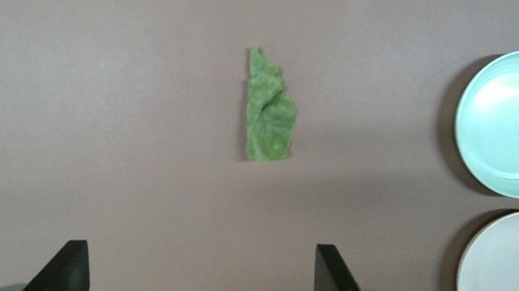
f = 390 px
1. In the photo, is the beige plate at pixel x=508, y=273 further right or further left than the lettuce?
right
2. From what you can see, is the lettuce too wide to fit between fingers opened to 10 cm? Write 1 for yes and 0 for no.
0
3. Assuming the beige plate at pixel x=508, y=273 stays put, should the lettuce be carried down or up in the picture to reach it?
down
